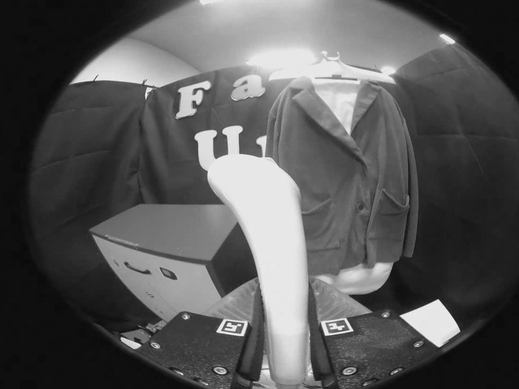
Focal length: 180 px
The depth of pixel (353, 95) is thirty-two centimetres.
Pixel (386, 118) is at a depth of thirty centimetres.
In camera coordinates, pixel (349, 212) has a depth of thirty-six centimetres.
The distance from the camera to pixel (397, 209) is thirty-three centimetres.
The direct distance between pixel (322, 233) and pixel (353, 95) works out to forty centimetres.
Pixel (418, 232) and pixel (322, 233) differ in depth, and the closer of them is pixel (322, 233).
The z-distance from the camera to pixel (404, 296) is fifty-four centimetres.
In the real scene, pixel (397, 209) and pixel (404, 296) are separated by seventy-six centimetres, point to point.
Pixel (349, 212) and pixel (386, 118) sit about twenty-seven centimetres from each other.
